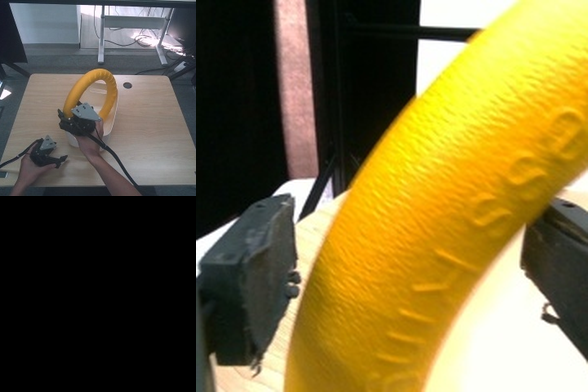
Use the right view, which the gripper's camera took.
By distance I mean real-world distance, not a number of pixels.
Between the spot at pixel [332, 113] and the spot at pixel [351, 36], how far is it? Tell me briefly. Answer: Roughly 0.31 m.
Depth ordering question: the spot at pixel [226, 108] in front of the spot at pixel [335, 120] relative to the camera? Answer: yes
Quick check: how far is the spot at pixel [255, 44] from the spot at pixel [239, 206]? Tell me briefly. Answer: Close to 0.58 m.
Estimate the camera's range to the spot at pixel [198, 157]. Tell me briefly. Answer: About 1.10 m.
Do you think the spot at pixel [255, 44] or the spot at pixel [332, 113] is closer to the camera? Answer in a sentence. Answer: It's the spot at pixel [255, 44].
